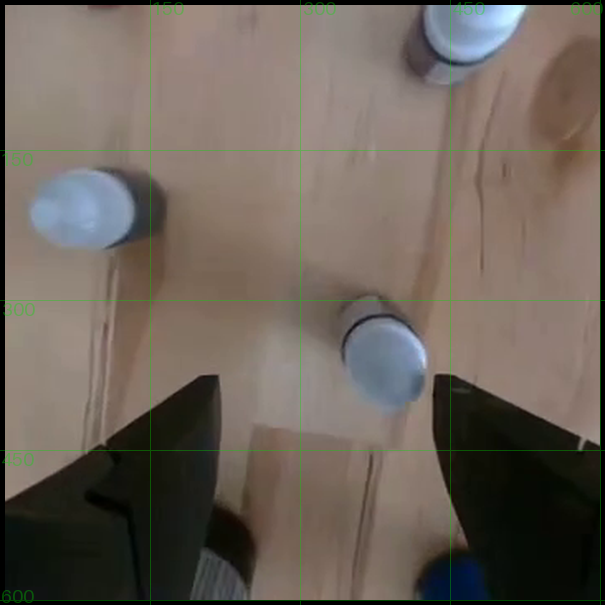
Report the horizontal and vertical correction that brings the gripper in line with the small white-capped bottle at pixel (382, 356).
right: 0.011 metres and up: 0.005 metres
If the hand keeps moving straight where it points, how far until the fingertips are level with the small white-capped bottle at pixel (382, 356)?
0.008 metres
